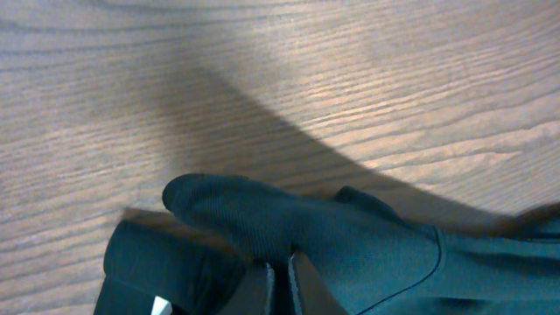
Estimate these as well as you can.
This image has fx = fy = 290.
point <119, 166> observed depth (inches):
8.6
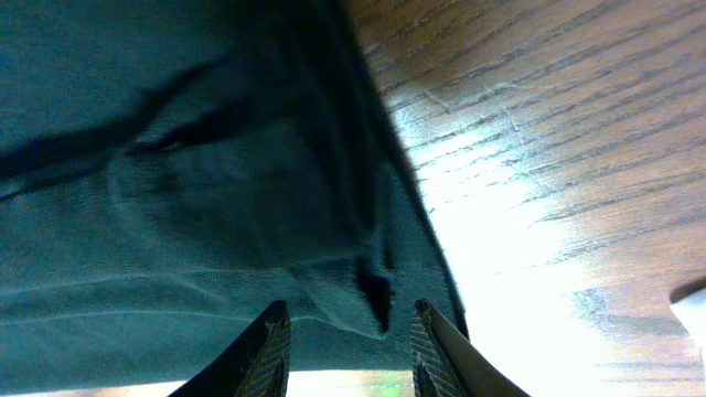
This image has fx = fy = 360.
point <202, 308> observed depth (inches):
5.3
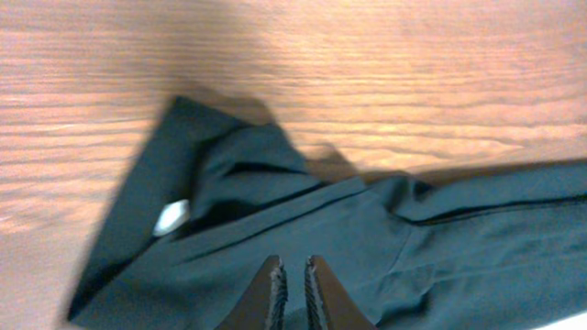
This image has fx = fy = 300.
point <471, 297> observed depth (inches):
11.7
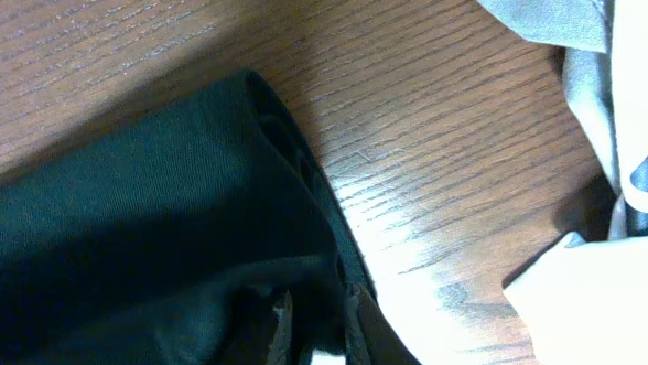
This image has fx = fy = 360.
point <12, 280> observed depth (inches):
6.1
